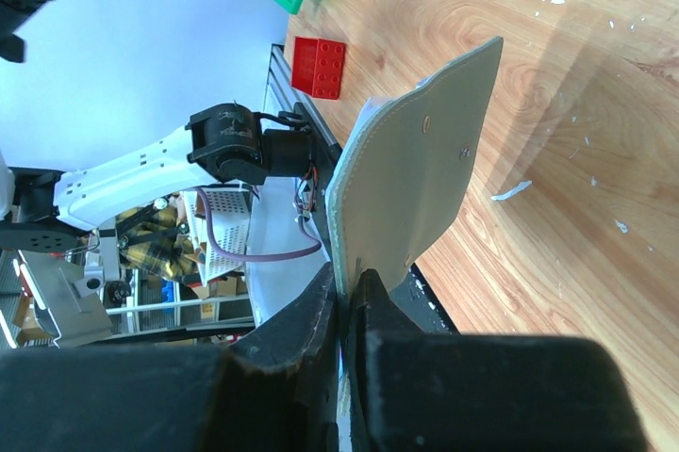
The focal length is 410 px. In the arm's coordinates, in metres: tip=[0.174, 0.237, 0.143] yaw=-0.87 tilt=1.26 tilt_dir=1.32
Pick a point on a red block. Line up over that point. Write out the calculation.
Red block: at (317, 70)
Where the gripper would land: (577, 258)
Error right in the picture ≈ -0.290 m
Error up in the picture ≈ 0.196 m
Picture right, in the arm's axes = (cos(yaw), sin(yaw)) = (cos(-0.87), sin(-0.87)) = (0.645, -0.764)
Picture up, in the arm's axes = (-sin(yaw), cos(yaw)) = (0.764, 0.645)
Move = error right * picture right + error up * picture up = -0.290 * (0.645, -0.764) + 0.196 * (0.764, 0.645) = (-0.037, 0.348) m
Target = tip + move = (0.174, 0.237) + (-0.037, 0.348) = (0.137, 0.585) m
Length of the move = sqrt((-0.037)^2 + 0.348^2) = 0.350 m
Lined up to begin with (within 0.02 m)? 0.350 >= 0.02, so no
